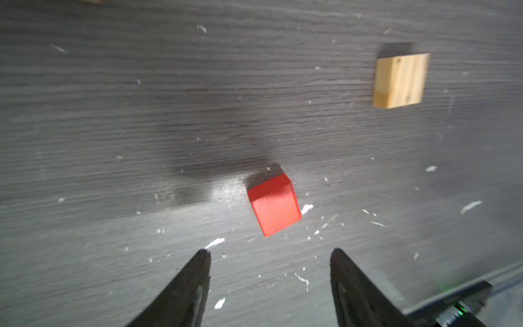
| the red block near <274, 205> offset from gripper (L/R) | 6 millimeters right. |
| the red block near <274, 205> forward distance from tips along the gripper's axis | 32 millimeters. |
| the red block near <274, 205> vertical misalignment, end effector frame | 8 millimeters up. |
